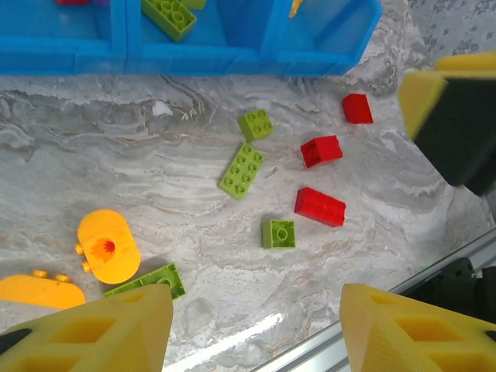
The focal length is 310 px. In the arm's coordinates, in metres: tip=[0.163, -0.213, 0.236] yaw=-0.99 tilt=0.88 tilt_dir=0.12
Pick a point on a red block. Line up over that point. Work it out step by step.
Red block: pixel (314, 205)
Going straight down, the gripper lands at: (144, 290)
Offset right in the image ≈ 0.186 m
Offset up in the image ≈ 0.097 m
Image right, in the arm's axes = (cos(yaw), sin(yaw)) = (cos(-0.99), sin(-0.99)) = (0.549, -0.836)
Image up, in the arm's axes = (-sin(yaw), cos(yaw)) = (0.836, 0.549)
Move = offset right × image right + offset up × image up = 0.186 × (0.549, -0.836) + 0.097 × (0.836, 0.549) = (0.183, -0.102) m
New position = tip + move = (0.163, -0.213) + (0.183, -0.102) = (0.346, -0.315) m
Length of the move = √(0.183² + (-0.102)²) = 0.210 m
Lined up before moving (within 0.02 m)? 0.210 ≥ 0.02, so no
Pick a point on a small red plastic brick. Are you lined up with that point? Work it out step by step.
Small red plastic brick: pixel (355, 104)
Going straight down, the gripper lands at: (144, 290)
Offset right in the image ≈ 0.267 m
Offset up in the image ≈ 0.259 m
Image right, in the arm's axes = (cos(yaw), sin(yaw)) = (cos(-0.99), sin(-0.99)) = (0.549, -0.836)
Image up, in the arm's axes = (-sin(yaw), cos(yaw)) = (0.836, 0.549)
Move = offset right × image right + offset up × image up = 0.267 × (0.549, -0.836) + 0.259 × (0.836, 0.549) = (0.363, -0.081) m
New position = tip + move = (0.163, -0.213) + (0.363, -0.081) = (0.526, -0.294) m
Length of the move = √(0.363² + (-0.081)²) = 0.372 m
Lined up (within 0.02 m)? 0.372 ≥ 0.02, so no
